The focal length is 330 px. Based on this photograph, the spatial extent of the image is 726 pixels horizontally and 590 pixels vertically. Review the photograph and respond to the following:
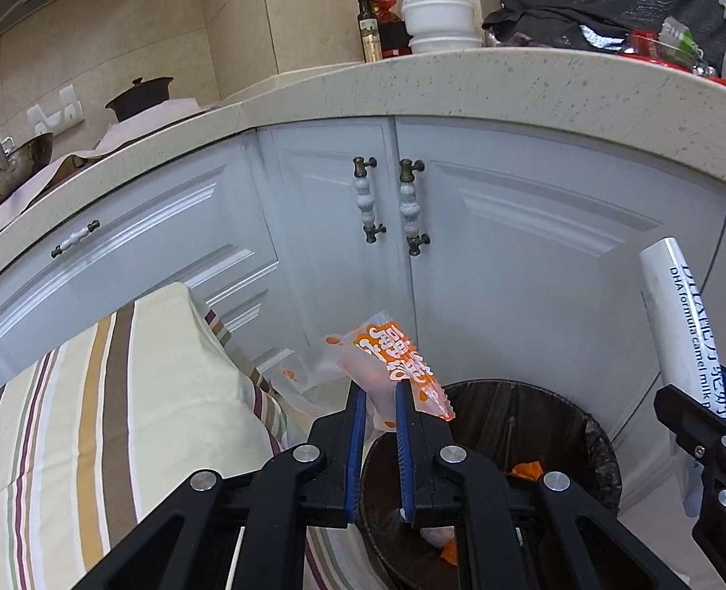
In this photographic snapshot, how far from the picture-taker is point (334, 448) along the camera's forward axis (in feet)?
0.264

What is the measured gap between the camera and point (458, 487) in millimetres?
67

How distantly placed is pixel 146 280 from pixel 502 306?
640 mm

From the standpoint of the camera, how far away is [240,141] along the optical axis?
0.603 m

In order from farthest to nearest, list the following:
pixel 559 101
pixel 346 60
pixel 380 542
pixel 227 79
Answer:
pixel 227 79
pixel 346 60
pixel 380 542
pixel 559 101

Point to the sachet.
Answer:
(678, 316)

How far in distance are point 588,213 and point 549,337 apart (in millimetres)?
150

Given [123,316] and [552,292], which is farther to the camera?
[123,316]

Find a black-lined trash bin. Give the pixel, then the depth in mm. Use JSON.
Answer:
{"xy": [592, 435], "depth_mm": 275}

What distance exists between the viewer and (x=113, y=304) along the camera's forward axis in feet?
1.769

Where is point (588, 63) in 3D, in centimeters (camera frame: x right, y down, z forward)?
(13.9, -15.0, 13.7)

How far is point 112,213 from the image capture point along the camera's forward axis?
1.588ft

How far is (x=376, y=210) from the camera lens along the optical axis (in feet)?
1.443

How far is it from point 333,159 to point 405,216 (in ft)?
0.578

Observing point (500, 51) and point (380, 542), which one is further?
point (380, 542)

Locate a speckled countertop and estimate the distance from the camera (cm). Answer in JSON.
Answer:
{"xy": [488, 77], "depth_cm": 20.2}

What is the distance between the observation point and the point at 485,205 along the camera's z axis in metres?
0.308

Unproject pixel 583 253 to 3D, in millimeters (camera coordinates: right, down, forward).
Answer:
(191, -38, 245)

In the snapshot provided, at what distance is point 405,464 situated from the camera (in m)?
0.075

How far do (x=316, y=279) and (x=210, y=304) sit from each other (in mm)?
255

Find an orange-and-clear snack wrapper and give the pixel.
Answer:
(391, 362)
